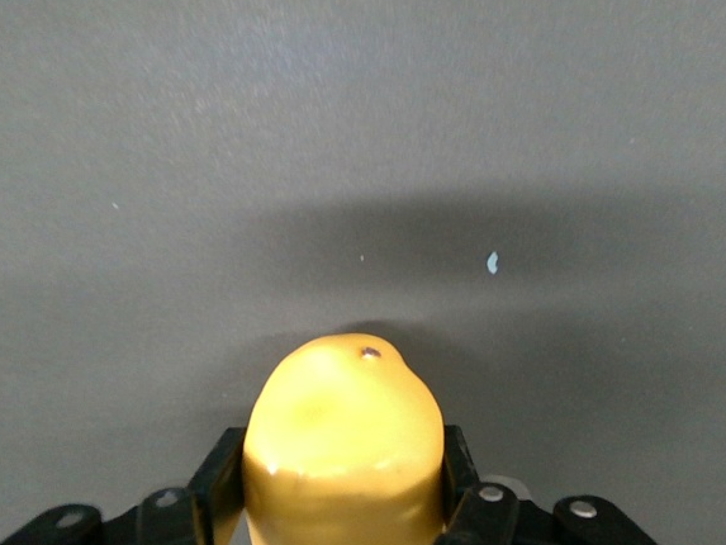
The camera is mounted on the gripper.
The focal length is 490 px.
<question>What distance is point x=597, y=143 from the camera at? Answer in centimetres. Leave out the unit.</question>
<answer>15.4</answer>
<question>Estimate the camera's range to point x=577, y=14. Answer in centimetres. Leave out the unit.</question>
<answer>14.6</answer>
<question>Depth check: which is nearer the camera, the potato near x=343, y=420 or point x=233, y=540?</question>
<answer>potato near x=343, y=420</answer>
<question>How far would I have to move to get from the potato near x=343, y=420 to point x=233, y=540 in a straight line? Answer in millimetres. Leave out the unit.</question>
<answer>108</answer>
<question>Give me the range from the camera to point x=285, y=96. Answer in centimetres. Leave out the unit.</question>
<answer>15.3</answer>
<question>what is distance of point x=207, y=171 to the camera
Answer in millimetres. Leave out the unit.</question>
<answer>159</answer>
